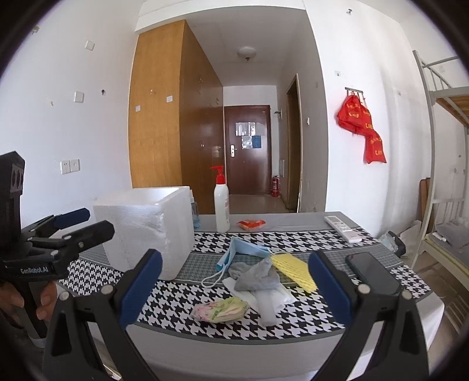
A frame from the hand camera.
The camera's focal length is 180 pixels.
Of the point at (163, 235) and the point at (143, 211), the point at (163, 235) is lower.
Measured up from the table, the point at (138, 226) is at 12.2cm.
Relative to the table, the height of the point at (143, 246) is 8.0cm.
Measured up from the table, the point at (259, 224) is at 1.7cm.
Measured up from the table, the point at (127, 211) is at 15.0cm.
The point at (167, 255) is 6.3cm above the table.
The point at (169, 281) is 0.0cm above the table.
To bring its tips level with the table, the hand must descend 17.1cm.
